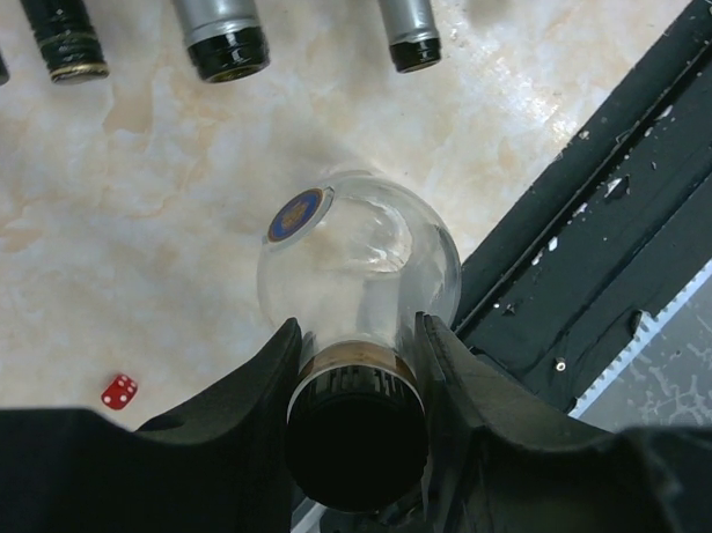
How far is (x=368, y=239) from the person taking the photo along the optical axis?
18.5cm

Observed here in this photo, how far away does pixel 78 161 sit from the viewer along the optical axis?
0.32m

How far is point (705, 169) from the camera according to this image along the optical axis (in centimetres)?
37.7

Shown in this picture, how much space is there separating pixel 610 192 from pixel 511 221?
79 mm

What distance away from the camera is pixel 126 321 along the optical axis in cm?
35.4

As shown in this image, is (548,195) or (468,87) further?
(548,195)

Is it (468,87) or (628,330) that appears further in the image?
(628,330)

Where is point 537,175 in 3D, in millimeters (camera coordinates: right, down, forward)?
(134, -67, 365)

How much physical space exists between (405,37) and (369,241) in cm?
14.5

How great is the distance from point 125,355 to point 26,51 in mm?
206

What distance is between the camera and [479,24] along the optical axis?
33.4 cm

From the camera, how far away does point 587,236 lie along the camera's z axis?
14.94 inches

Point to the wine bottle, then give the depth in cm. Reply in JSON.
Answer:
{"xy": [359, 256], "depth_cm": 18.2}

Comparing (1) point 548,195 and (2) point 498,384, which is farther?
(1) point 548,195

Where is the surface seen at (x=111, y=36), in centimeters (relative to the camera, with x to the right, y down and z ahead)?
(-15.1, -14.3, 30.9)

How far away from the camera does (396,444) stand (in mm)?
101

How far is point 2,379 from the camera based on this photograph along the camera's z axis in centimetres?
35.3

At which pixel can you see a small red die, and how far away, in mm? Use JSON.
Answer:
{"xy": [119, 389], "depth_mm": 354}

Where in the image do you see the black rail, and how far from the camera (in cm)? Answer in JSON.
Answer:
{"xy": [609, 194], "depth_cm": 37.4}
